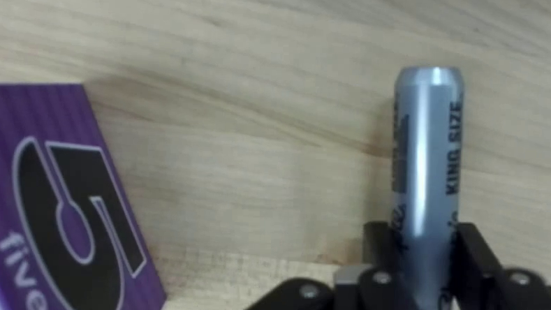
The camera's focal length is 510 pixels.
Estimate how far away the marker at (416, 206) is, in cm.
15.9
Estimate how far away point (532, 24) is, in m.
0.173
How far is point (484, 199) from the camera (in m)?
0.187
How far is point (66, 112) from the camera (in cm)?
14.6
